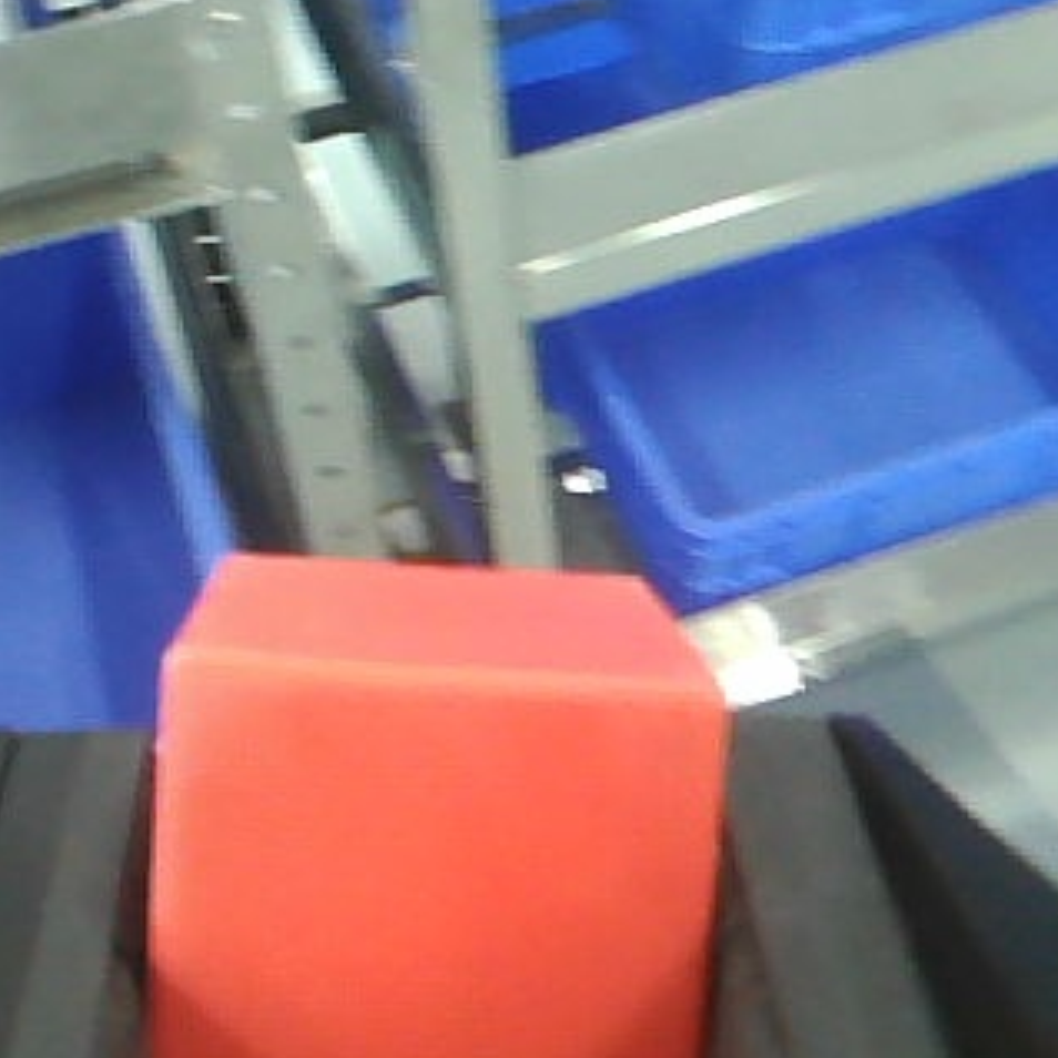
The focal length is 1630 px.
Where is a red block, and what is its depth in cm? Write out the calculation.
Pixel: (437, 780)
Opposite edges: (154, 874), (709, 906)
Size in pixels = sqrt((709 - 154)^2 + (906 - 874)^2) = 556 px
Physical size ≈ 3.2 cm
Depth = focal length * physical size / size in pixels = 1630 * 3.2 / 556 = 9.4 cm
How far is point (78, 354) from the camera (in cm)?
137.4
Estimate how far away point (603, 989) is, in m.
0.096
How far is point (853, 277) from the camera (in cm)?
124.7
